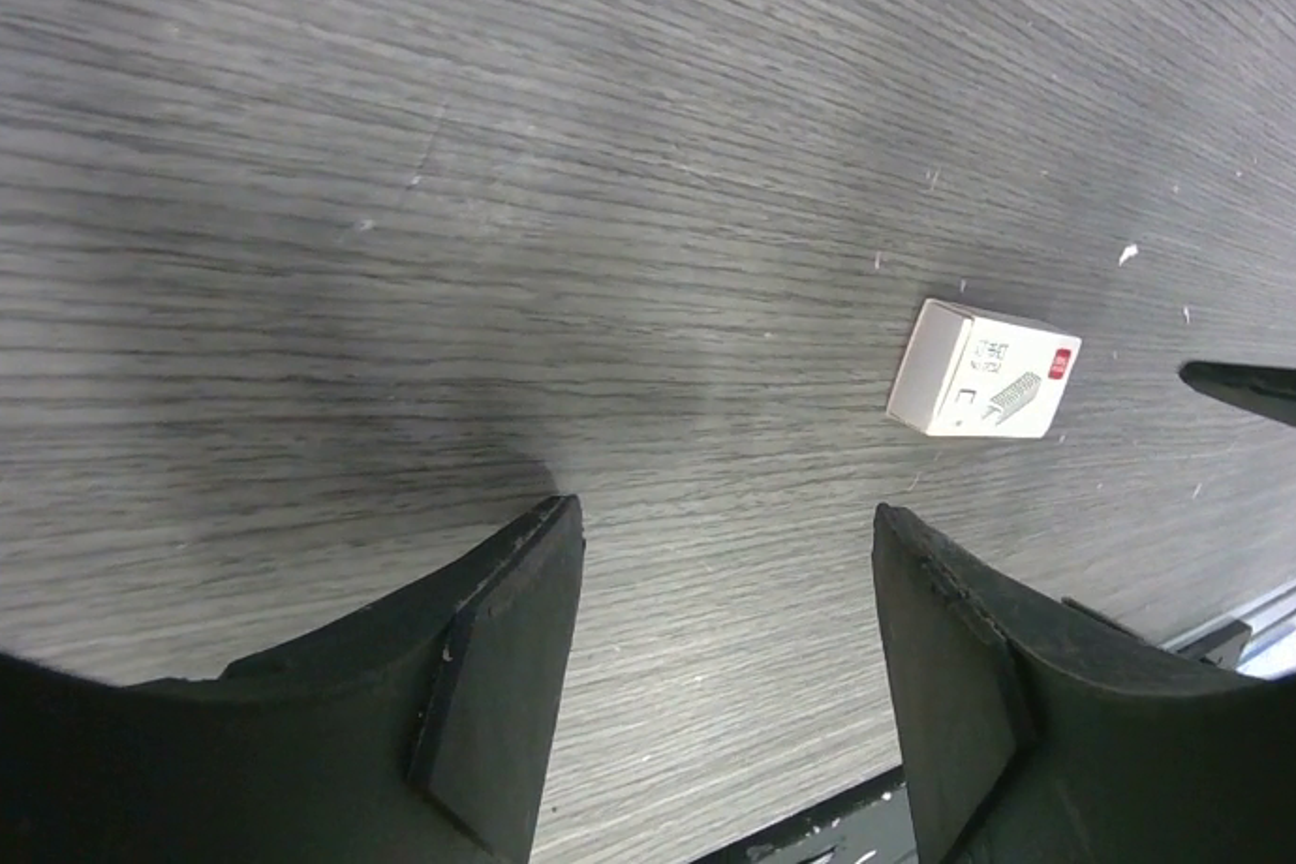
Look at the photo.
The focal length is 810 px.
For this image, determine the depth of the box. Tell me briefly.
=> Maybe 7.7 inches.
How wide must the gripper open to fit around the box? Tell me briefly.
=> Something like 1.2 inches.
